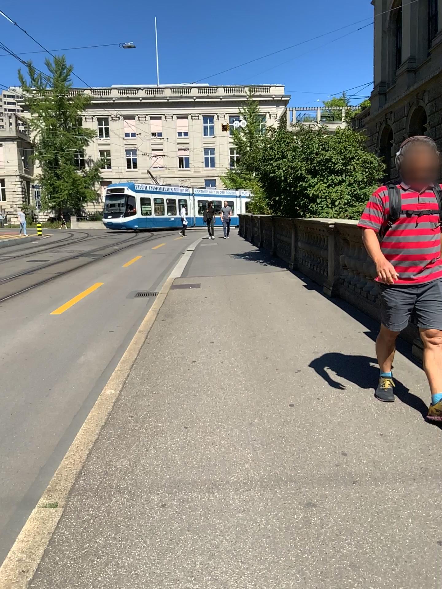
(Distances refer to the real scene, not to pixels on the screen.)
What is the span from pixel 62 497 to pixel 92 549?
1.55 feet

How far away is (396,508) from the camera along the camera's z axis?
2146mm

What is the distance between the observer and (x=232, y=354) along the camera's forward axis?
4.48 meters

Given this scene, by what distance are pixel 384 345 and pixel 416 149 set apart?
1.51m

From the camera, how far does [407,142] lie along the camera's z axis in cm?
287

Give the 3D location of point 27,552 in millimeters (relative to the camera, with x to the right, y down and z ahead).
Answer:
(-786, 1050, 1988)

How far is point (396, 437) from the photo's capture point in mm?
2768

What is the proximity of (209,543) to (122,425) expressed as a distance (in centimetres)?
127

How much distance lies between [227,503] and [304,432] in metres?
0.81

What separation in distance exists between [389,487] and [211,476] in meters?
0.85

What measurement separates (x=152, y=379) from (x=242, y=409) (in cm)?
92

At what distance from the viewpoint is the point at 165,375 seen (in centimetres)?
396

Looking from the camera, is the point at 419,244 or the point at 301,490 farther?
the point at 419,244

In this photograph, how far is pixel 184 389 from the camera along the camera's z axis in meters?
3.67

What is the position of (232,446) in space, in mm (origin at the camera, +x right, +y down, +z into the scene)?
(60, 864, 2764)

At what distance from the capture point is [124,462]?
2639 millimetres

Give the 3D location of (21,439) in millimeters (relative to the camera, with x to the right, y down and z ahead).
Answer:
(-1296, 945, 3166)

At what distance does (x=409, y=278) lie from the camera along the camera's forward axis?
9.92ft

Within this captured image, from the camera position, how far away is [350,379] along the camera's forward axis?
12.3ft

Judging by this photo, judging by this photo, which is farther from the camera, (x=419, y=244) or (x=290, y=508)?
(x=419, y=244)
